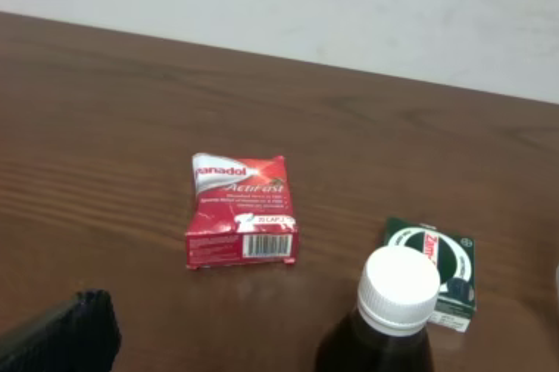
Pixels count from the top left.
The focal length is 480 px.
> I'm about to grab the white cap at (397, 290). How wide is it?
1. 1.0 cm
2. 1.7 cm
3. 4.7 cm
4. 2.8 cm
4.
